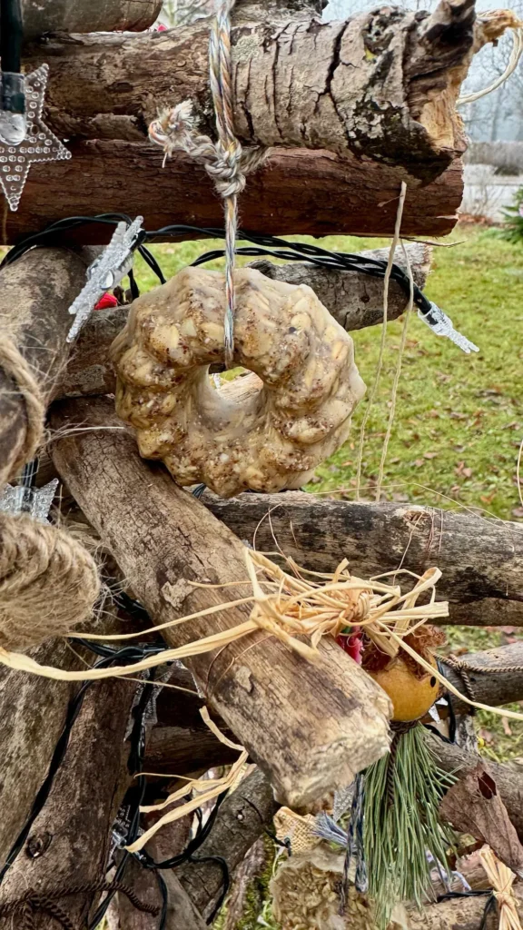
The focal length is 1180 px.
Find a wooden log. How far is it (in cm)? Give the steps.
Position in the image: (247, 670)
Edge pixels: (57, 409), (350, 779)
Size in the image = √((350 − 57)² + (779 − 409)²) = 472 px
Physical size ≈ 17.0 cm
Distance = focal length × physical size ÷ size in the image = 1180 × 17.0 ÷ 472 = 42.5 cm
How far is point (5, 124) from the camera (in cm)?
43.8
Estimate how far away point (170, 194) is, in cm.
53.9
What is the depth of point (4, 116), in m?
0.437
